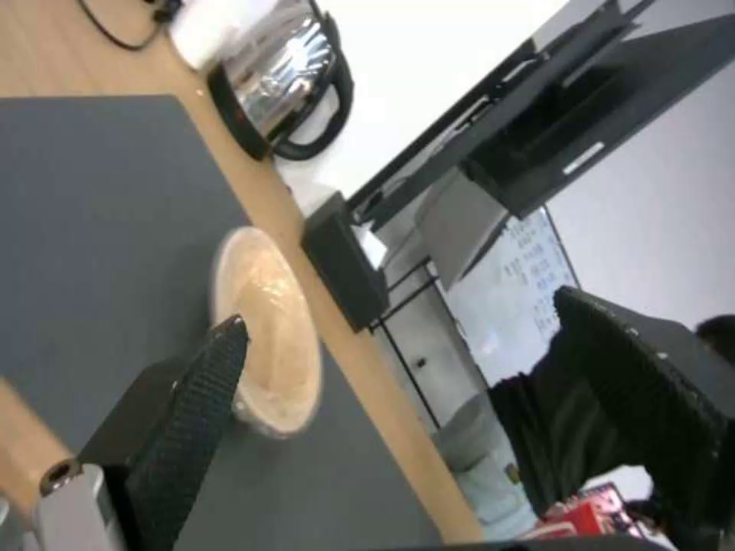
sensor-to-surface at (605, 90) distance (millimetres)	828
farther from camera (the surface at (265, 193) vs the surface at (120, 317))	surface at (265, 193)
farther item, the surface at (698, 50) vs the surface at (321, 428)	surface at (698, 50)
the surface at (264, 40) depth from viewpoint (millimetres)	632
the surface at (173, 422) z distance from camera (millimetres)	77
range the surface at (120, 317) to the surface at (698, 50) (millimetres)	1000
